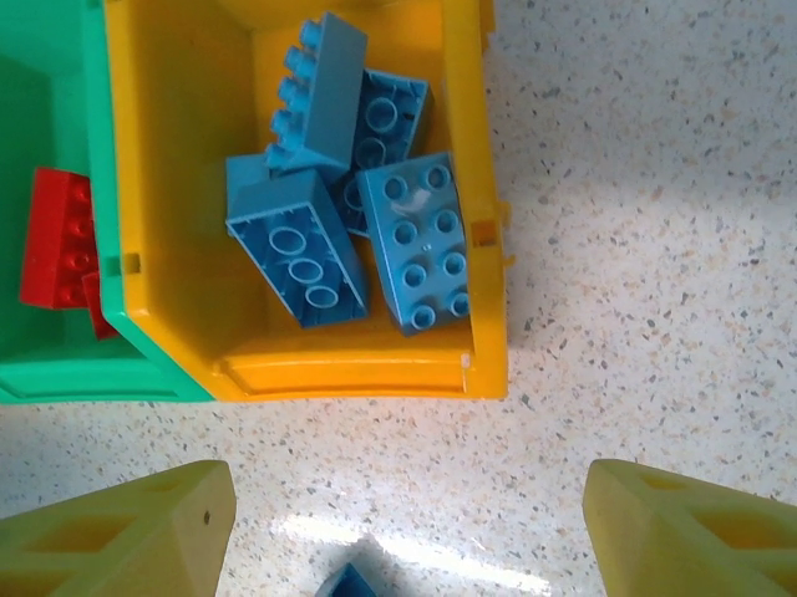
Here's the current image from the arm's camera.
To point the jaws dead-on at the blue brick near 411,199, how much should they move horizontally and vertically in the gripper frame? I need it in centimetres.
0.2 cm to the right, then 2.9 cm up
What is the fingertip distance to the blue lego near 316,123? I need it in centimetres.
about 12.9 cm
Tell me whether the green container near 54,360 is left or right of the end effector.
left
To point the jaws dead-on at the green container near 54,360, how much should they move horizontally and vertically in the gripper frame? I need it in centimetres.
15.5 cm to the left, then 4.4 cm down
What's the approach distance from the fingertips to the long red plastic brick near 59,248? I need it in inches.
about 5.5 in
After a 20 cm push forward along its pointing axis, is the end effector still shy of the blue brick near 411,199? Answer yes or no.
no
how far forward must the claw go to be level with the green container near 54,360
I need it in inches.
about 4.4 in
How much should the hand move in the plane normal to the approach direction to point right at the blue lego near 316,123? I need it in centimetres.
3.1 cm to the left, then 5.3 cm up
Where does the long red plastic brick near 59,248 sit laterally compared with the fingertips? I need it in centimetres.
15.8 cm to the left
